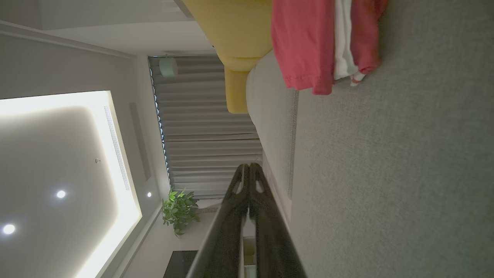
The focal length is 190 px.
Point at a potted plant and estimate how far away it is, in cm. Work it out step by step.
Position in the image: (180, 210)
Edge pixels: (178, 193), (182, 234)
Apparent span = sqrt((182 - 178)^2 + (234 - 193)^2) = 41 px
Actual span: about 74.7 cm
Depth = focal length * actual span / apparent span = 190 * 74.7 / 41 = 346.2 cm
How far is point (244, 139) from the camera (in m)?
3.903
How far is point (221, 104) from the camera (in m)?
3.638
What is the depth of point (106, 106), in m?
2.774
